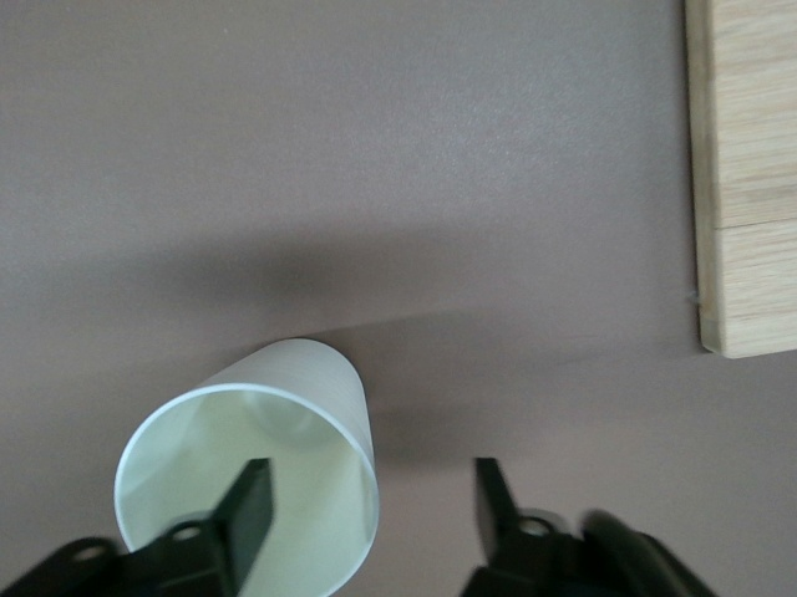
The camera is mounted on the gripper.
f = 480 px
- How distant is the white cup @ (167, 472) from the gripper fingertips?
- Distance is 2.6 in.
